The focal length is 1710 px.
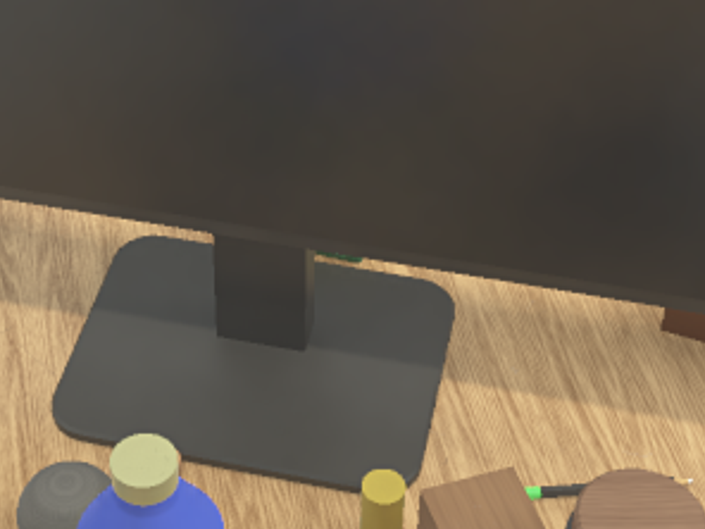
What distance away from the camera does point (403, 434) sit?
3.245ft

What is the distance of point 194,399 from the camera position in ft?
3.291

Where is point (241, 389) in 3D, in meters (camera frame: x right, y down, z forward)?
(-0.065, 0.074, 1.009)

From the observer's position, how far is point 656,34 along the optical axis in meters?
0.810

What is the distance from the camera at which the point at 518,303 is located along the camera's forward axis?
3.542 feet

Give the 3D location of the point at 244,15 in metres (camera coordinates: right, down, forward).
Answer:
(-0.054, -0.125, 0.851)

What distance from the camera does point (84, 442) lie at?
98.8 cm

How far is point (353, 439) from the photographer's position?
985mm

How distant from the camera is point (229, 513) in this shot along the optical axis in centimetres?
95.8

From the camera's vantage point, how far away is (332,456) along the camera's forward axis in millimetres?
976
